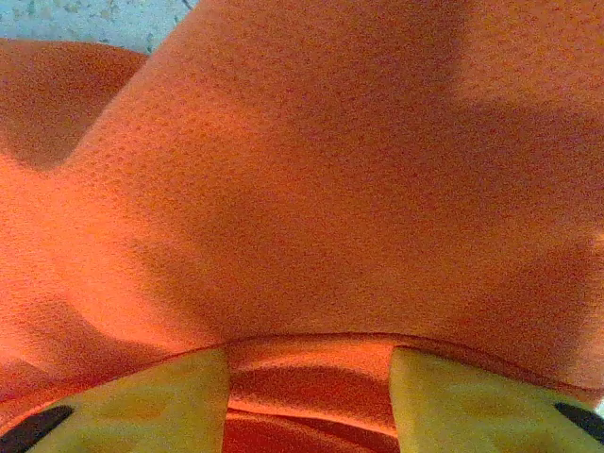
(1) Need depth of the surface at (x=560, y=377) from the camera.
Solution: Somewhere near 80 millimetres.
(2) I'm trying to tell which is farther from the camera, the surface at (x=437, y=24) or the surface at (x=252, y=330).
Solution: The surface at (x=252, y=330), it's more distant.
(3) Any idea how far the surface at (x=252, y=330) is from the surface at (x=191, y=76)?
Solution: Best guess: 59 millimetres.
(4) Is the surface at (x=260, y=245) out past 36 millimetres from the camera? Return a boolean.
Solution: true
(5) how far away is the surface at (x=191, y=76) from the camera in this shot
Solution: Maybe 68 millimetres.
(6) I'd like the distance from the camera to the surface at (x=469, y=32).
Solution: Roughly 62 millimetres.
